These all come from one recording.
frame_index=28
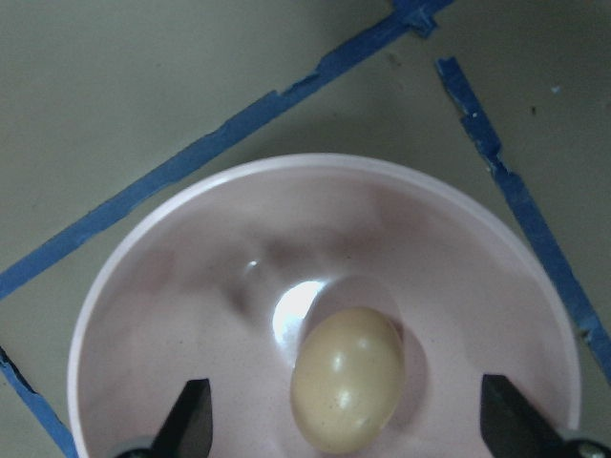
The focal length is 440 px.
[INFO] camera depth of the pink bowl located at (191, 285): 6.7 in
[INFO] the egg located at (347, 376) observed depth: 6.2 in
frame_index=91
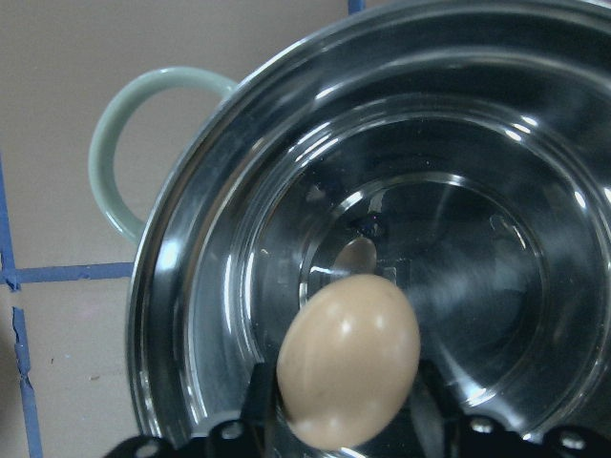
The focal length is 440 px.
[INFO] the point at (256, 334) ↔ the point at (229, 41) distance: 7.6 in
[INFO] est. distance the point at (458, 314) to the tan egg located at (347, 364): 4.8 in
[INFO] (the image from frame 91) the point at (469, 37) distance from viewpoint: 6.2 in
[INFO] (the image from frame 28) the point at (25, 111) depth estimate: 7.2 in
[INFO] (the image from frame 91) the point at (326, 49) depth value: 6.2 in
